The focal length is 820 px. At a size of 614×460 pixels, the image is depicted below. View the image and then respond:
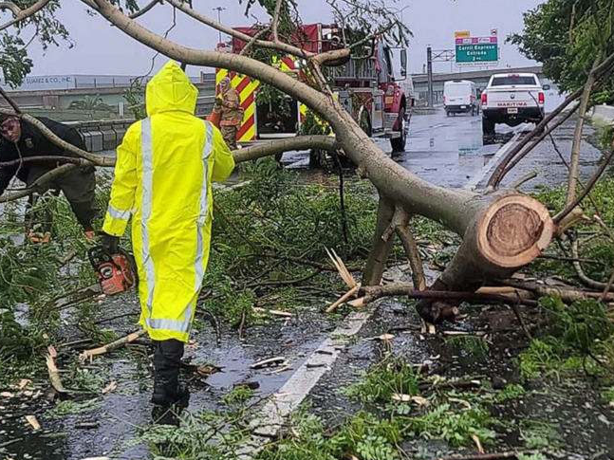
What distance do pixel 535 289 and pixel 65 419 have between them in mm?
2731

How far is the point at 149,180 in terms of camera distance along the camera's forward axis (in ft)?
13.1

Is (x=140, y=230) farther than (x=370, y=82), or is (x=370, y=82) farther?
(x=370, y=82)

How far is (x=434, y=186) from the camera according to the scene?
17.1 feet

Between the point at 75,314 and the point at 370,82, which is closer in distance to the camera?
the point at 75,314

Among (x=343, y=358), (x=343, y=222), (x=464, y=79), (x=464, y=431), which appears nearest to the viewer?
(x=464, y=431)

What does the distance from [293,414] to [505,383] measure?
3.74 ft

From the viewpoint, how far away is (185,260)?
13.1 ft

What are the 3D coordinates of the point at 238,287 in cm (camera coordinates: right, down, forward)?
(-51, 43, 611)

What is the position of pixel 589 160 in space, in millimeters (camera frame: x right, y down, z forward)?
(5424, -1329, 15459)

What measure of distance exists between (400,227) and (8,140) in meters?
3.69

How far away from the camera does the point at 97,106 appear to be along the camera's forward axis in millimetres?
7930

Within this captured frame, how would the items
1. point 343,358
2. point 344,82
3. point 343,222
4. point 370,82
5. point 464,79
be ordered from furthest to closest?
point 464,79
point 370,82
point 344,82
point 343,222
point 343,358

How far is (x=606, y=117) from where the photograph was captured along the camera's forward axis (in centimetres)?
2447

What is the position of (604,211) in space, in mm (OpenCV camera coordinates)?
(2870, -183, 7761)

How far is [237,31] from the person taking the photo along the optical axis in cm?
686

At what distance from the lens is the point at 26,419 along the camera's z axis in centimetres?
394

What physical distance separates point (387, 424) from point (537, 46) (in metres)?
44.2

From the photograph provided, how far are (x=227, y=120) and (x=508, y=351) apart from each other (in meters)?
7.96

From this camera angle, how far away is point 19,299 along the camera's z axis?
182 inches

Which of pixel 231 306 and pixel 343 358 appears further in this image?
pixel 231 306

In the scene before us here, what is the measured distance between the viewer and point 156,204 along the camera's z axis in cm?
399

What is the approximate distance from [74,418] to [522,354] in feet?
7.66
